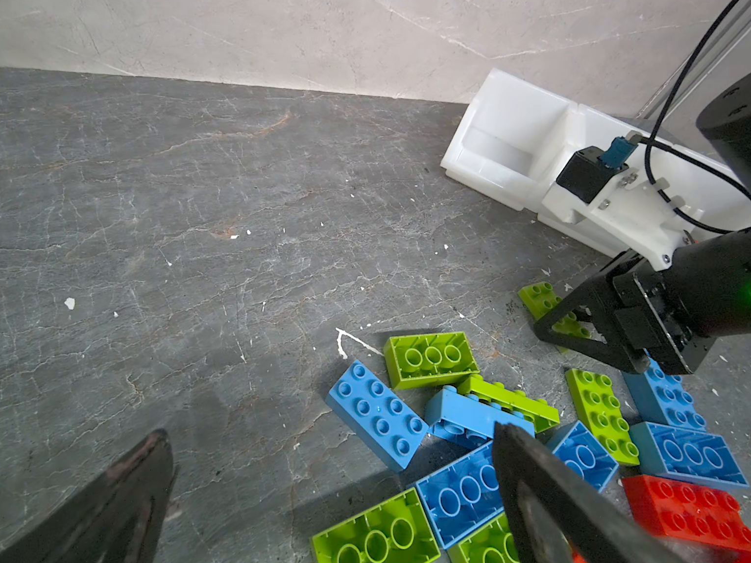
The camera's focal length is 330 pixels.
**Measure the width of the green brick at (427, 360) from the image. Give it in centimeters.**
3.8

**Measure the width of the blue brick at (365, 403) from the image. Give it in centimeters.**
3.4

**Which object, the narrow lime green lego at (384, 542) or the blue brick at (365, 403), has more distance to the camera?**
blue brick

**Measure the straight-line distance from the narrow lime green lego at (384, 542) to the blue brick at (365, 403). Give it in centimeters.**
6.8

